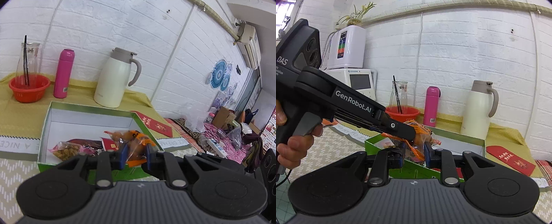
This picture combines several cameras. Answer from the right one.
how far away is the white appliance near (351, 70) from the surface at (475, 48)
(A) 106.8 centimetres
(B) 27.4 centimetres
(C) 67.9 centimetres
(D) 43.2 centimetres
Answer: (C) 67.9 centimetres
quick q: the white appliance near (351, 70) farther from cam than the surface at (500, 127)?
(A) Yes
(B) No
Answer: (A) Yes
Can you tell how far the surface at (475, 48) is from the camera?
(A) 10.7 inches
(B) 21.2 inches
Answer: (B) 21.2 inches
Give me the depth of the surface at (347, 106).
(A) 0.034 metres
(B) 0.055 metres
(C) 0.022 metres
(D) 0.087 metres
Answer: (D) 0.087 metres
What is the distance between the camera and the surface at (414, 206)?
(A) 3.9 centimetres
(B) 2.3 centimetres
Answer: (A) 3.9 centimetres
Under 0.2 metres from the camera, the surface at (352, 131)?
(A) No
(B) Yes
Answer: (A) No
